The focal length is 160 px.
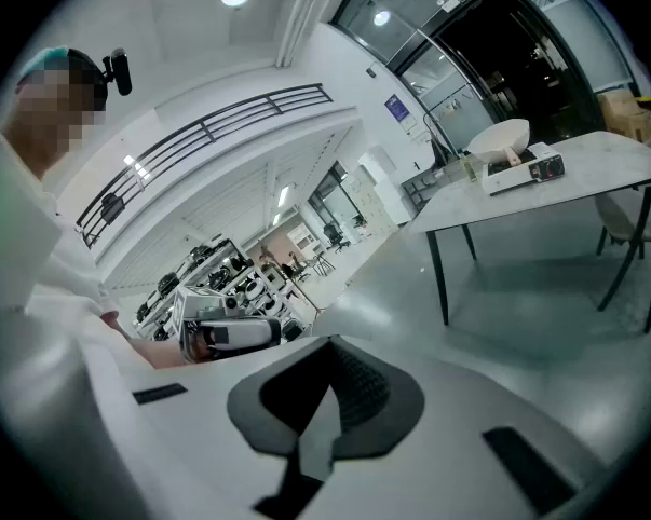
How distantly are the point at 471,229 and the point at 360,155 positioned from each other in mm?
2875

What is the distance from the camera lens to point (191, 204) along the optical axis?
2.064 m

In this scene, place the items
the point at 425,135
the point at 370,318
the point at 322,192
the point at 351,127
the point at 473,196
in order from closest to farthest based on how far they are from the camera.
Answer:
the point at 473,196, the point at 370,318, the point at 425,135, the point at 351,127, the point at 322,192

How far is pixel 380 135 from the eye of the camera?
262.7 centimetres

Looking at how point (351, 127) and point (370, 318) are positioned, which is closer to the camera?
point (370, 318)

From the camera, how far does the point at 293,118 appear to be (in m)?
2.241

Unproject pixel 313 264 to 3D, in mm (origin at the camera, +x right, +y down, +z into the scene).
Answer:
(-333, 137, 4569)

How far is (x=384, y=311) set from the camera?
5.267 feet

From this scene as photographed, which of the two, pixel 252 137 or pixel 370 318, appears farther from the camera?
pixel 252 137

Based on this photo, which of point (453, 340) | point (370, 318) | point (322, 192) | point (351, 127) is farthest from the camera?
point (322, 192)

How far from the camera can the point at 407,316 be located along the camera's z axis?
1.315 meters

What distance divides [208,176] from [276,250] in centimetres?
285.9

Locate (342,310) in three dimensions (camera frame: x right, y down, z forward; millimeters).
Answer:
(243, 710, 2248)

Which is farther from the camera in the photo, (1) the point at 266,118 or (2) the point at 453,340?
(1) the point at 266,118

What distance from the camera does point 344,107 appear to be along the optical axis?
99.95 inches

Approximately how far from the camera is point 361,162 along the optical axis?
3.107 meters

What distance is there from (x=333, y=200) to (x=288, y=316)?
11.438 feet

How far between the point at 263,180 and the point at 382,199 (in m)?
2.566

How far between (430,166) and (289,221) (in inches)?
150.62

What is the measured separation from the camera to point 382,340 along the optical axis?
4.253 feet

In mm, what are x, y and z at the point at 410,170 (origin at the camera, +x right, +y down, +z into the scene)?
(1634, -1711, 2698)

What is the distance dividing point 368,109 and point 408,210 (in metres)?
2.140

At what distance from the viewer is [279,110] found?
217.8cm
